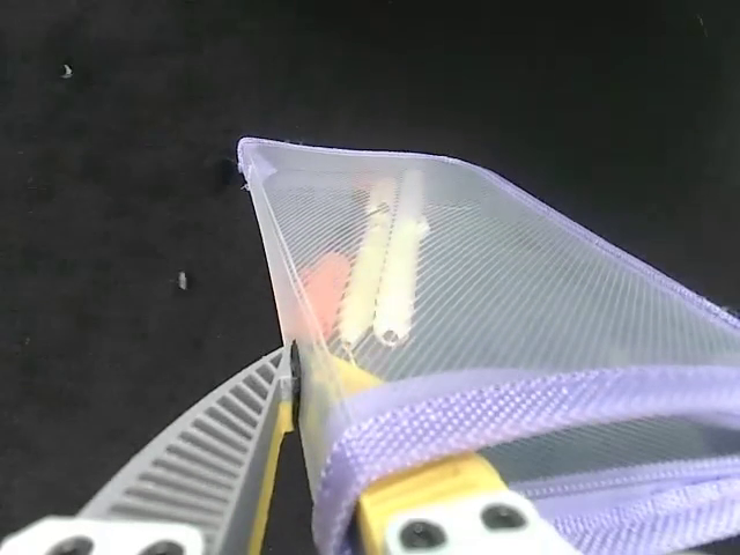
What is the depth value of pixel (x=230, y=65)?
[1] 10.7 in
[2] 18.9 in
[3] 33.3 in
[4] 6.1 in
[1]
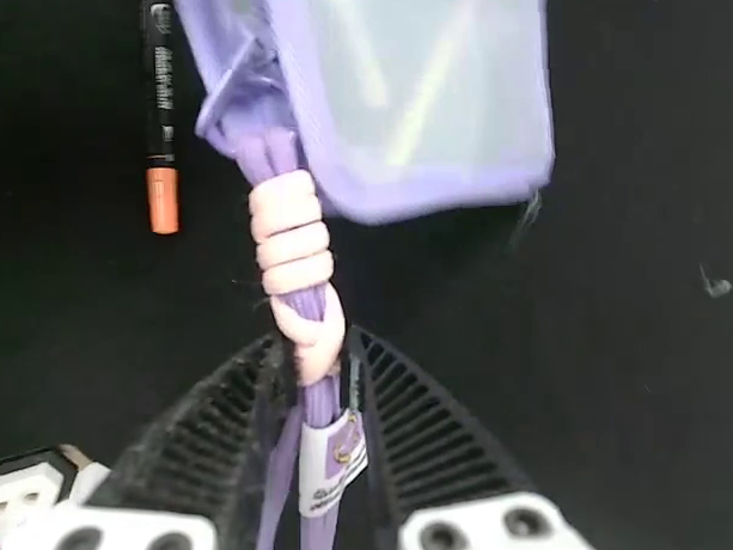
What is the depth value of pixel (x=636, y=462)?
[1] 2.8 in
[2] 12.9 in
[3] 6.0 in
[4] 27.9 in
[2]
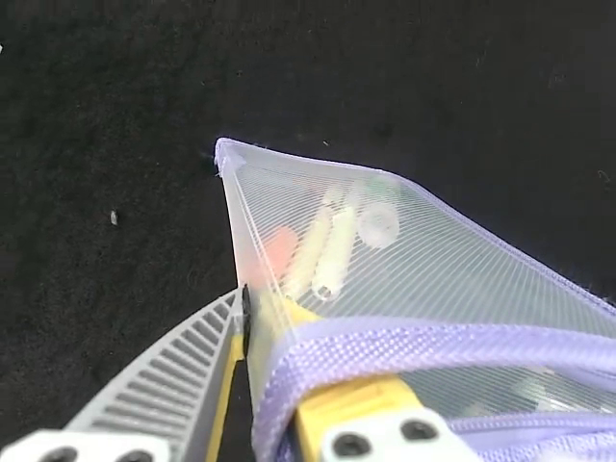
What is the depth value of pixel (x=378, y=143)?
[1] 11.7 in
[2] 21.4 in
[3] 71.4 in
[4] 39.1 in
[1]
